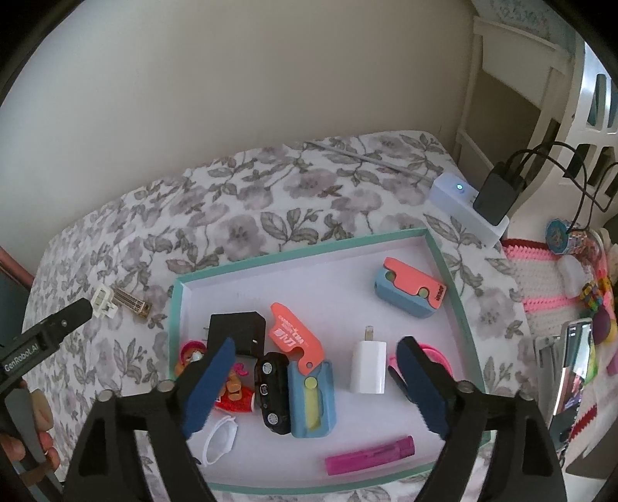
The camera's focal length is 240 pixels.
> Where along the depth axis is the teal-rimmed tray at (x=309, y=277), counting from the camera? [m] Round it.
Looks like 0.26 meters.
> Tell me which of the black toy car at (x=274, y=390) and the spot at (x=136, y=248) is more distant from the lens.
It would be the spot at (x=136, y=248).
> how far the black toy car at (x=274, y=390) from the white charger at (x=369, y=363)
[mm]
It's about 81 millimeters.
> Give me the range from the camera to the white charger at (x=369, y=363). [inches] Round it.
Roughly 7 inches.
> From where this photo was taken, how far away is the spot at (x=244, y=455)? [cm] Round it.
It's about 18 centimeters away.
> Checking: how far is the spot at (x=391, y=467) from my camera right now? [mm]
It's about 155 millimeters away.
